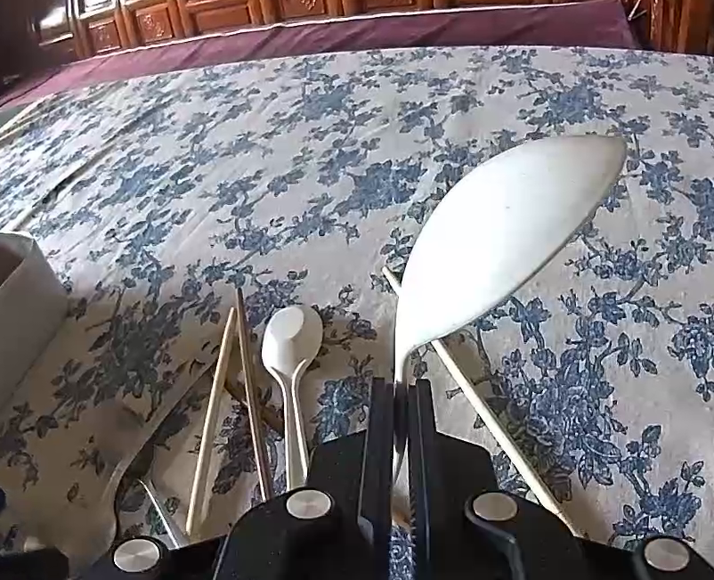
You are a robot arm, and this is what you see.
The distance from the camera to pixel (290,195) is 38.9 cm.
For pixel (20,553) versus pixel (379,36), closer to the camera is pixel (20,553).
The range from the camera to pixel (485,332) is 26.2 cm.
